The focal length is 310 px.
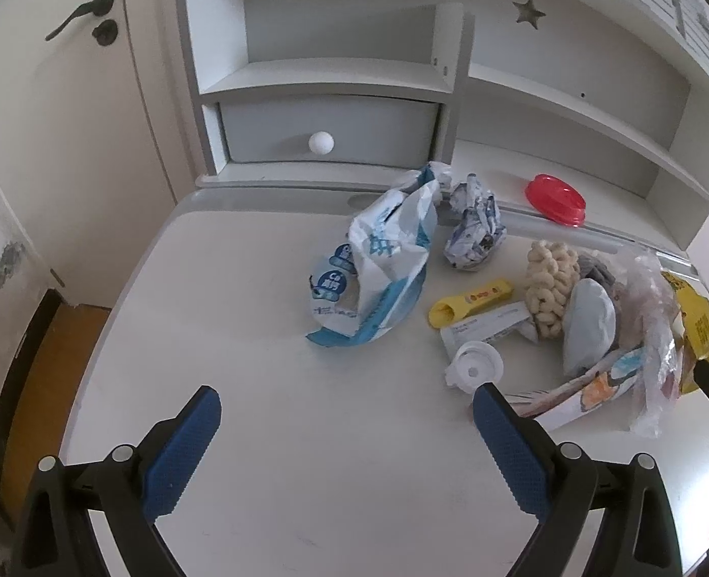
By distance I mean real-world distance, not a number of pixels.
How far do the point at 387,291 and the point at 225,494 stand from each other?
0.140m

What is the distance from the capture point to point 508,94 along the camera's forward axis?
8.83 inches

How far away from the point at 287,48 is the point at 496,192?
0.322 metres

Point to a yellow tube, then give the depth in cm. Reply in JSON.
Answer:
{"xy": [469, 303], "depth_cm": 20.4}

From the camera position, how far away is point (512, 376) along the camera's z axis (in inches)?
7.17

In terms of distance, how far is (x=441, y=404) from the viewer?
17.1cm

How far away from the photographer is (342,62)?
0.300 metres

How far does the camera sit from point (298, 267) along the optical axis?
233mm

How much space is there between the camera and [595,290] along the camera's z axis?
14.9cm

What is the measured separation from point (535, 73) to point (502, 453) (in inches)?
18.21

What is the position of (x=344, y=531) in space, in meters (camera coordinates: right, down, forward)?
(-0.004, 0.123, 0.124)

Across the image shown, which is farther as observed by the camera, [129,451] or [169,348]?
[169,348]

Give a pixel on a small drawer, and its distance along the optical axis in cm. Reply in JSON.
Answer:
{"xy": [327, 127], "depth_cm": 29.2}

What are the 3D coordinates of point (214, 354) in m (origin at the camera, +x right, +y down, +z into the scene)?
(-0.090, 0.042, 0.184)

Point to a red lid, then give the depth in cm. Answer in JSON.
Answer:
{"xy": [555, 198], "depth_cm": 28.6}

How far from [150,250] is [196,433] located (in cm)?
22.7

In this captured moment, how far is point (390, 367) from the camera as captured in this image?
0.608ft

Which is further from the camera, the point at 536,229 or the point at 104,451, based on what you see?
the point at 536,229

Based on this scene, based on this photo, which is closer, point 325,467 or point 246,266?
point 325,467

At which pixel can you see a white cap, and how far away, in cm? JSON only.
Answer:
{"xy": [473, 366], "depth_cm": 17.4}

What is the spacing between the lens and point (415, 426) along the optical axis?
16.2 cm
